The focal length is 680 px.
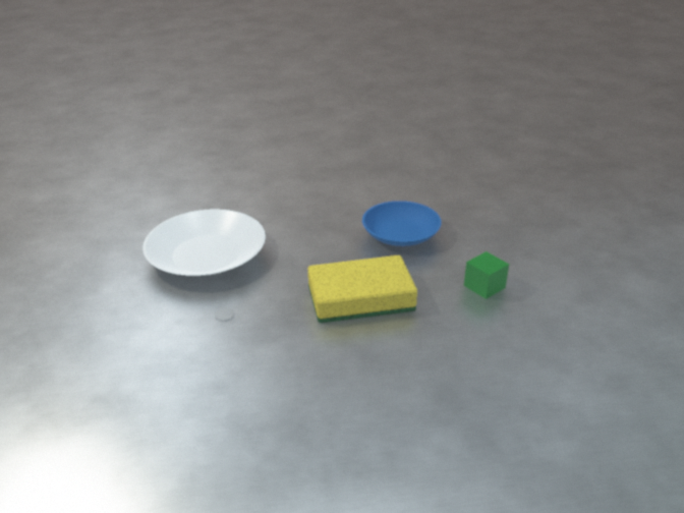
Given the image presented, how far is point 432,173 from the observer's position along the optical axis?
104.3 cm

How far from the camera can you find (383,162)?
1076 millimetres

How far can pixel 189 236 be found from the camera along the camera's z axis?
889 mm

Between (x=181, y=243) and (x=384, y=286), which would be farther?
(x=181, y=243)

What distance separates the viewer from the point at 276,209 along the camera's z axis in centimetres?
95.8

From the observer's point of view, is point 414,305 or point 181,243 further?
point 181,243

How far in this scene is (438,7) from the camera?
6.033 ft

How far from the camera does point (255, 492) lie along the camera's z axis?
0.568 meters

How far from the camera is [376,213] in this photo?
0.917 meters

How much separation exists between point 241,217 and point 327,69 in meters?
0.651

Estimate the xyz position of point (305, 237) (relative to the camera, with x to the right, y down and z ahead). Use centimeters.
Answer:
(-4.8, -2.5, 89.5)

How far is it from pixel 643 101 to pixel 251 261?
83.5cm

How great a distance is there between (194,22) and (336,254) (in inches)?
45.39

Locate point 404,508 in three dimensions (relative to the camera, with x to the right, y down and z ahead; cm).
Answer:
(5.1, 20.5, 55.6)

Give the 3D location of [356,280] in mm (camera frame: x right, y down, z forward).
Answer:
(16, 27, 765)

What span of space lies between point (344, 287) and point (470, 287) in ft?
0.500

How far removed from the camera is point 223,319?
75.3cm

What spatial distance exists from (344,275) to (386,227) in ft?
0.514

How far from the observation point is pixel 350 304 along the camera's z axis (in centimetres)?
74.2

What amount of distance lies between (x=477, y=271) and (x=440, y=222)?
124mm
